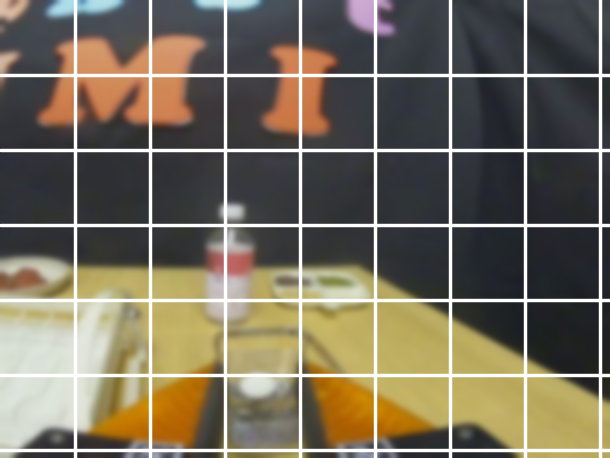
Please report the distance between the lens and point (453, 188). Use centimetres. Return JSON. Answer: {"estimate_cm": 85.3}
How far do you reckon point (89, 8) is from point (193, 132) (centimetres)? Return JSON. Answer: {"estimate_cm": 44.4}
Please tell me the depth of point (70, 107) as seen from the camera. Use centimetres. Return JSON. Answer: {"estimate_cm": 55.5}
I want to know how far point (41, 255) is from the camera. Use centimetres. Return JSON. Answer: {"estimate_cm": 58.1}
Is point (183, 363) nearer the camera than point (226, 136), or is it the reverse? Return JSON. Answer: {"estimate": "point (183, 363)"}
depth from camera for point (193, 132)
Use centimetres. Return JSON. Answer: {"estimate_cm": 64.8}
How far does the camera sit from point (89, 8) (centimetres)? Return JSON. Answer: {"estimate_cm": 52.2}
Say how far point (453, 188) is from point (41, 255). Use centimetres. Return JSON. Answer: {"estimate_cm": 98.0}
